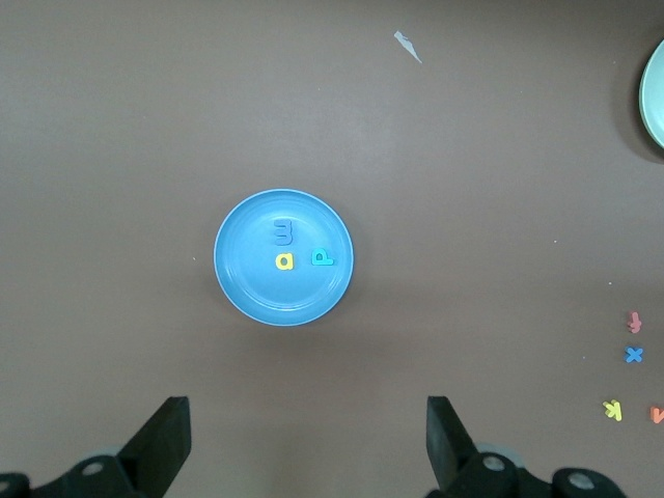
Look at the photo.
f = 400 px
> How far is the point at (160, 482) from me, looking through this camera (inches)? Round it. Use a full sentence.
In this image, the depth of the point at (160, 482) is roughly 5 in.
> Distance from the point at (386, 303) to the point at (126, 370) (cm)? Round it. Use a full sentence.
distance from the point at (126, 370) to the point at (386, 303) is roughly 41 cm
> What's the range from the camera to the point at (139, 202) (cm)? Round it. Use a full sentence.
From the lens, the point at (139, 202) is about 58 cm away.
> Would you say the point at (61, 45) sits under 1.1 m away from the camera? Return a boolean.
true
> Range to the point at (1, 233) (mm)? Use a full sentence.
In this image, the depth of the point at (1, 233) is roughly 582 mm.
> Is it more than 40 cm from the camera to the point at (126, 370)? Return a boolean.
true
